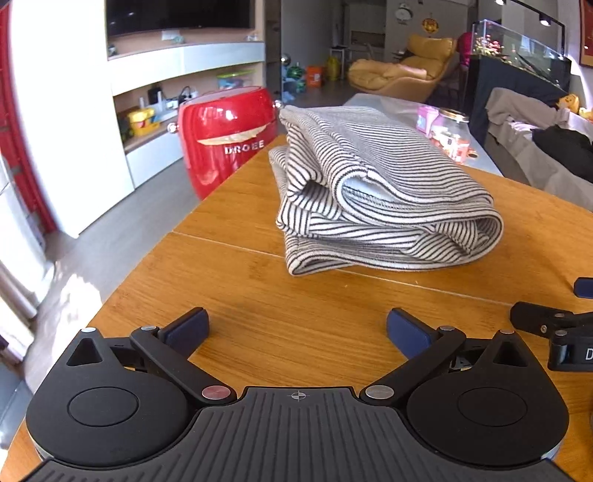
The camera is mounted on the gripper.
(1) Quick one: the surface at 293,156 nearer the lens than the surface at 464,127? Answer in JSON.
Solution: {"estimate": true}
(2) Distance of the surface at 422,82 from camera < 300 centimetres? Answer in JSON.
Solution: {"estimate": true}
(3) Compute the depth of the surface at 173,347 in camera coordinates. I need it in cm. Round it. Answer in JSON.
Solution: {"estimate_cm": 10}
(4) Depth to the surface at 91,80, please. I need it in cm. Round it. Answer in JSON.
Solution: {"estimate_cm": 85}
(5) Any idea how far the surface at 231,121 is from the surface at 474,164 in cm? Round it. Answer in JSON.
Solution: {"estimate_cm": 68}
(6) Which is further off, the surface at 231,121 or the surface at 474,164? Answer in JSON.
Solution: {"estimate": "surface at 474,164"}
